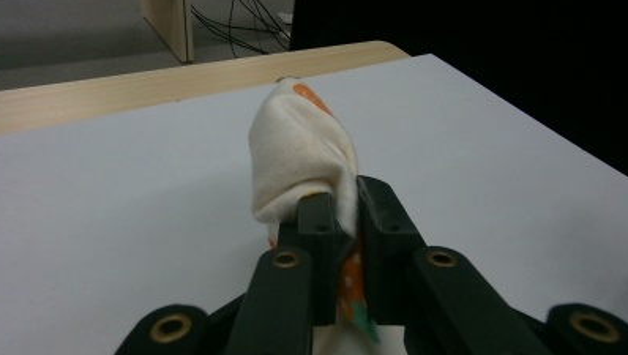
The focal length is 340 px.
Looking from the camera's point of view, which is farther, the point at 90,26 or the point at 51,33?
the point at 90,26

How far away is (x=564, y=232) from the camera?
32.0cm

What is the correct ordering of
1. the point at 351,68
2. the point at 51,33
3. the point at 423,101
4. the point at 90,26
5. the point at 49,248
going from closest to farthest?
the point at 49,248, the point at 423,101, the point at 351,68, the point at 51,33, the point at 90,26

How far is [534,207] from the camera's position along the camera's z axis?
13.29 inches

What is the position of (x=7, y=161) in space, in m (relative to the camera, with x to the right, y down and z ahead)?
(-0.228, -0.012, 0.252)

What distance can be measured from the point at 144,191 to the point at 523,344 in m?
0.26

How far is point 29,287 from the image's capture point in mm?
193

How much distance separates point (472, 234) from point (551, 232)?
0.285 ft

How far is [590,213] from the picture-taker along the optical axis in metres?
0.35

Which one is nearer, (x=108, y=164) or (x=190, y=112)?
(x=108, y=164)

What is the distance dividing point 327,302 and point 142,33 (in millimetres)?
2123

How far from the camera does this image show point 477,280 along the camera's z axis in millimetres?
65

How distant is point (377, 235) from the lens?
81 mm

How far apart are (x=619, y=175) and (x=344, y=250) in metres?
0.47

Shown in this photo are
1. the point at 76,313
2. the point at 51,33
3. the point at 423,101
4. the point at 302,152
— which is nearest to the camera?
the point at 302,152

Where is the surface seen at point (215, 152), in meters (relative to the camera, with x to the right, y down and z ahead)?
(-0.087, -0.022, 0.303)

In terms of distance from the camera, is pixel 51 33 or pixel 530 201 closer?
pixel 530 201

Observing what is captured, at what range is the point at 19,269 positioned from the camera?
19.9 centimetres

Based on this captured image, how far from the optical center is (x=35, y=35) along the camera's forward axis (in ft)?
5.30

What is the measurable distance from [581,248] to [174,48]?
71.91 inches

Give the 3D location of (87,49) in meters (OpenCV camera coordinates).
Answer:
(-1.076, -0.607, 1.621)

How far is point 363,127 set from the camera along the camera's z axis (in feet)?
1.24

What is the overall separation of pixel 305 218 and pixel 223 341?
3.4 cm
